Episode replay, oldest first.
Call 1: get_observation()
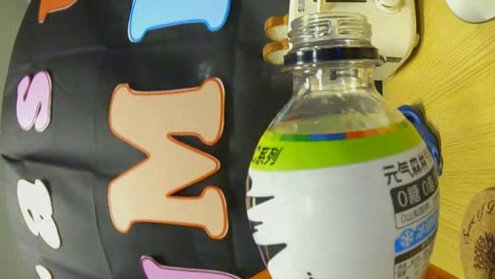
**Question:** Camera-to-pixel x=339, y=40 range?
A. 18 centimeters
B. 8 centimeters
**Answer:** B.

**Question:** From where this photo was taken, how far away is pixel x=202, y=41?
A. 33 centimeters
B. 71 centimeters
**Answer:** B.

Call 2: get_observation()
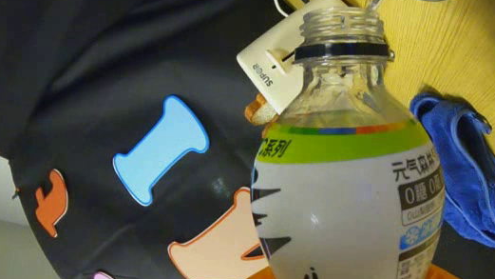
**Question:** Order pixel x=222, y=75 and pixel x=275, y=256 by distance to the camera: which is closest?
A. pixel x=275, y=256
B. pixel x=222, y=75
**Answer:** A.

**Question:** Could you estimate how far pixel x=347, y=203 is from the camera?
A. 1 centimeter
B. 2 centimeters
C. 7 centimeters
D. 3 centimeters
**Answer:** C.

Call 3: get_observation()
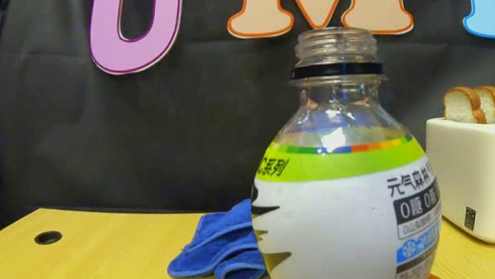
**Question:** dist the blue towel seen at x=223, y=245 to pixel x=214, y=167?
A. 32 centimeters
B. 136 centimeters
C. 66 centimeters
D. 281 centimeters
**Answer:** A.

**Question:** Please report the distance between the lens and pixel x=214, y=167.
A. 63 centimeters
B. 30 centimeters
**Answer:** A.

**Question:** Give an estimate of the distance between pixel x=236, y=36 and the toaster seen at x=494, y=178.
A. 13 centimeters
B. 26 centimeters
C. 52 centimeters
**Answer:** C.

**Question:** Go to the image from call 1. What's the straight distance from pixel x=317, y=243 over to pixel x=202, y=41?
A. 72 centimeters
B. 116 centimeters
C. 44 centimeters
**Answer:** A.

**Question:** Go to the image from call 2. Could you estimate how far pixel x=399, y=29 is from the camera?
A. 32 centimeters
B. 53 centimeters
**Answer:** A.

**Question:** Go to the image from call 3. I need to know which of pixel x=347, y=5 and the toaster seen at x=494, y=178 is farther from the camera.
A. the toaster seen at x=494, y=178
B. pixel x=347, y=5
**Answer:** B.

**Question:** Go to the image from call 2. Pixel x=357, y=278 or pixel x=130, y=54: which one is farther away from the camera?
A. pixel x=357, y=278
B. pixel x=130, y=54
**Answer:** B.

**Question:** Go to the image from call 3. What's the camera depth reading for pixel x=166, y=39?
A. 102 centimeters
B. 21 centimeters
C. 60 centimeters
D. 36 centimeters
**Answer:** C.

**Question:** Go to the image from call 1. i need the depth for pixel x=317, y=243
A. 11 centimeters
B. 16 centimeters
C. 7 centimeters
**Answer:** C.

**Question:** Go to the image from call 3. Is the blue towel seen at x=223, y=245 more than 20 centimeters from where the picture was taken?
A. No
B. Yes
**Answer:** B.

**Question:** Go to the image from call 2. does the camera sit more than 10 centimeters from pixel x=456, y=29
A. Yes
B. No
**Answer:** A.

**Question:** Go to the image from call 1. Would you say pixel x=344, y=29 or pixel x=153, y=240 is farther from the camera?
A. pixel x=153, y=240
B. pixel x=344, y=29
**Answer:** A.

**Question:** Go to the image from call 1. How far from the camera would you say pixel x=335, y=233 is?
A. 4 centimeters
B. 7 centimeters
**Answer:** B.

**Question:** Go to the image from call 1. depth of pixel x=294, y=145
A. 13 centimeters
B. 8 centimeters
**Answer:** B.

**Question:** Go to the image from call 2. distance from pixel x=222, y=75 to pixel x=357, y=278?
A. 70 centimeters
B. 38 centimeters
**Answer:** A.

